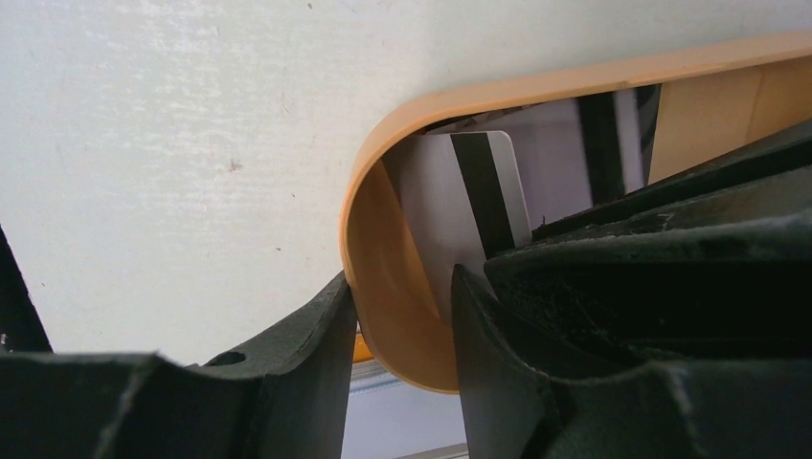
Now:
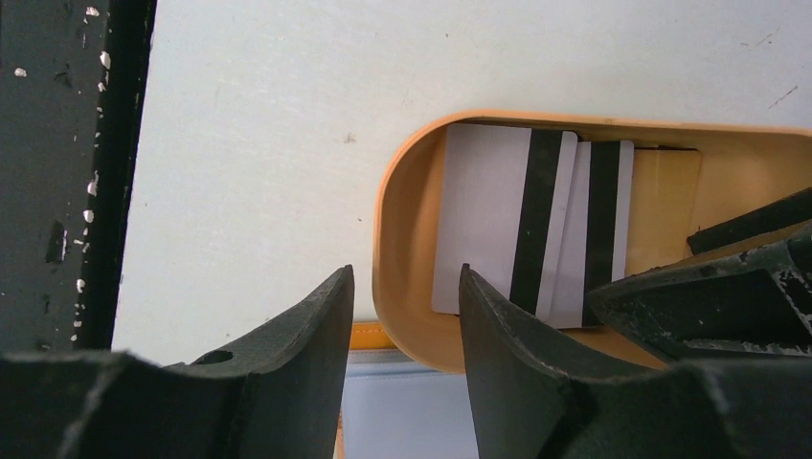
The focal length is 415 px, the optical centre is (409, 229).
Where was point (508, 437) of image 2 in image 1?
on the gripper
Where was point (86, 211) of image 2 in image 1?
out of view
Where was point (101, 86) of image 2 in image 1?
out of view
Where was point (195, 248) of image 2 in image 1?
[116, 313]
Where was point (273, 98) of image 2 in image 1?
[126, 141]
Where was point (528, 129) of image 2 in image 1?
moved
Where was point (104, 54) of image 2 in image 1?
out of view
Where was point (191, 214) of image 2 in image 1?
[95, 283]
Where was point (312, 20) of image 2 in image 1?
[131, 31]
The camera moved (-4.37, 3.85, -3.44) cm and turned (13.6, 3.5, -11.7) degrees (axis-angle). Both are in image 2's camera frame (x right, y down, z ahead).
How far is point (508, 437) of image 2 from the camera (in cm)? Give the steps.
Match in image 1: it moves with the camera, so can't triangulate
Depth ≈ 7.7 cm
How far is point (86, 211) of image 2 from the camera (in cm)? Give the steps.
Match in image 1: out of view, so can't triangulate
Depth ≈ 17.9 cm
